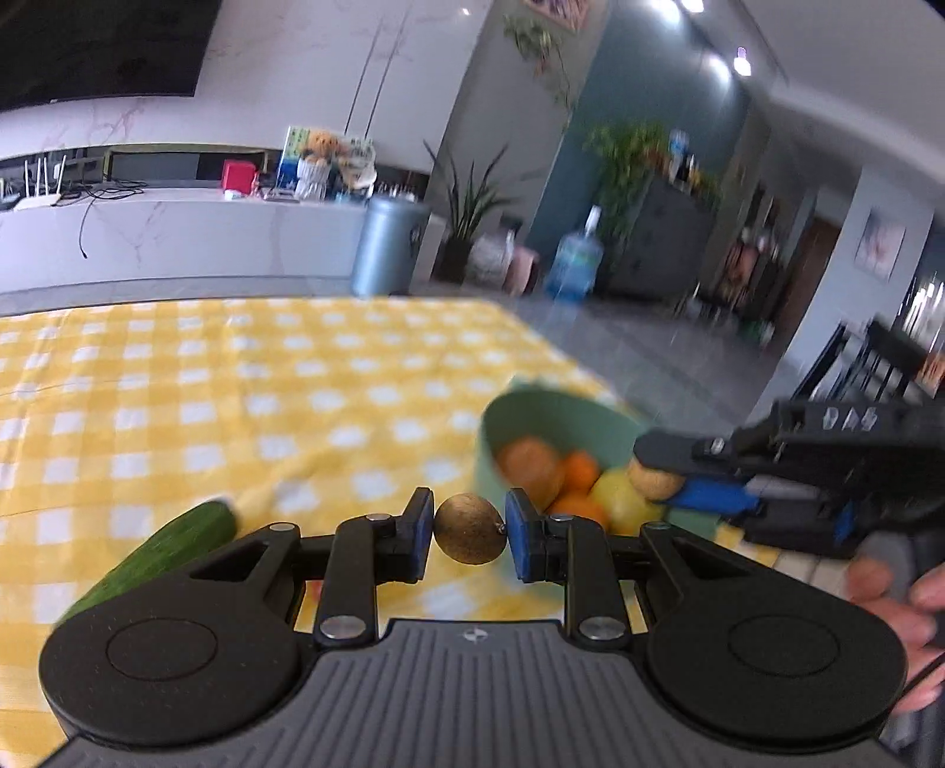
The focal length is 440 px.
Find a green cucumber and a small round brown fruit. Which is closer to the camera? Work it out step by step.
Green cucumber: pixel (159, 552), depth ≈ 18.0 cm
Small round brown fruit: pixel (469, 536), depth ≈ 13.3 cm
Depths: 13.3 < 18.0
Closer to the camera: small round brown fruit
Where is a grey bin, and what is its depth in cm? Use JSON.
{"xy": [387, 244], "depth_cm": 157.5}
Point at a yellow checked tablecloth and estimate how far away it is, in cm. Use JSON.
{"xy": [236, 402], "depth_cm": 35.2}
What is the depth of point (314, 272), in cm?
167.4
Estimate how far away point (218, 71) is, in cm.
113.9
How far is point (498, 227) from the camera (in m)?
2.411
